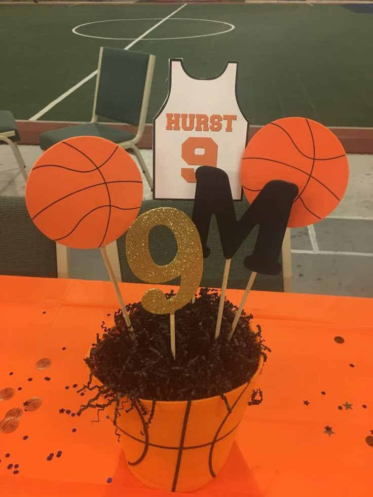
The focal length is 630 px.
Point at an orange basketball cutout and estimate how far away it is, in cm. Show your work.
Location: (84, 192)
Edge pixels: (27, 208), (140, 176)
Size in pixels = √((140 − 27)² + (208 − 176)²) = 117 px
True size ≈ 11.0 cm
Depth = focal length × true size / size in pixels = 630 × 11.0 / 117 = 59.2 cm
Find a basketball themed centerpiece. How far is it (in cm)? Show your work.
Location: (183, 328)
Edge pixels: (147, 485), (206, 166)
Size in pixels = √((206 − 147)² + (485 − 166)²) = 324 px
True size ≈ 30.9 cm
Depth = focal length × true size / size in pixels = 630 × 30.9 / 324 = 60.1 cm
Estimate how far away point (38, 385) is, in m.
0.773
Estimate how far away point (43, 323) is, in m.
0.884
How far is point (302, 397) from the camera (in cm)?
75.9
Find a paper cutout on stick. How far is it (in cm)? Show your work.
Location: (197, 131)
Edge pixels: (181, 197), (228, 63)
Size in pixels = √((228 − 181)² + (197 − 63)²) = 142 px
True size ≈ 17.3 cm
Depth = focal length × true size / size in pixels = 630 × 17.3 / 142 = 76.8 cm
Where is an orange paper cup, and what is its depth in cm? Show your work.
Location: (181, 437)
Edge pixels: (126, 458), (245, 410)
Size in pixels = √((245 − 126)² + (458 − 410)²) = 128 px
True size ≈ 12.1 cm
Depth = focal length × true size / size in pixels = 630 × 12.1 / 128 = 59.6 cm
